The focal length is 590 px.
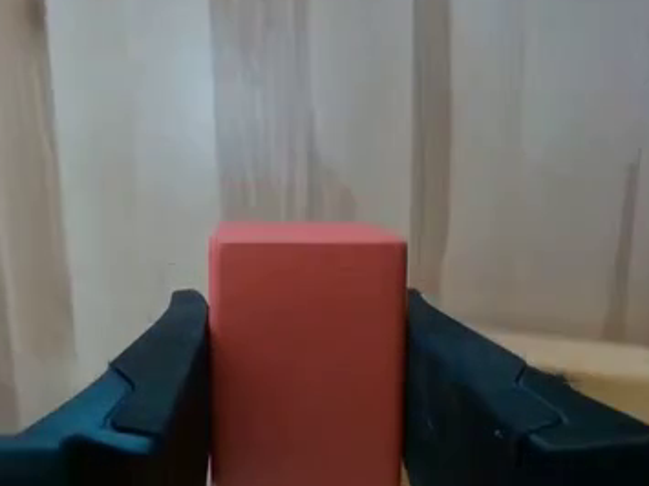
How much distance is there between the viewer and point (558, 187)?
0.267m

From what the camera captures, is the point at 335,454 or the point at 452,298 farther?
the point at 452,298

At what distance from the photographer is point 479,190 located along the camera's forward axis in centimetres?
27.2

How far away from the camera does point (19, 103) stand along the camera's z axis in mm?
293

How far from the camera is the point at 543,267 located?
0.909 ft

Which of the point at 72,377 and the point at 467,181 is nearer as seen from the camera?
the point at 467,181

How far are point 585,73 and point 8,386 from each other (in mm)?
351

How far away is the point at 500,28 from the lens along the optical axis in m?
0.253

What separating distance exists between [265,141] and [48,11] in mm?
130

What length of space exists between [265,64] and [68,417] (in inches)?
9.18

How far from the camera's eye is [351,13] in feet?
0.849

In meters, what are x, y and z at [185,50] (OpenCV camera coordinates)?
(-0.067, -0.092, 0.274)

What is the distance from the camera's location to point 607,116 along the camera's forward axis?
25.6cm

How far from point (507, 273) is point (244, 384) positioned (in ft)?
0.703

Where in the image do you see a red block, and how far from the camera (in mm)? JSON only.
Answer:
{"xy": [309, 280], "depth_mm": 86}

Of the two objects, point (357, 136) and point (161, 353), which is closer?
point (161, 353)

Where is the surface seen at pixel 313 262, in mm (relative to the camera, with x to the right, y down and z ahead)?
(-2, 3, 86)

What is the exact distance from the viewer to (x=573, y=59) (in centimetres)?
25.2
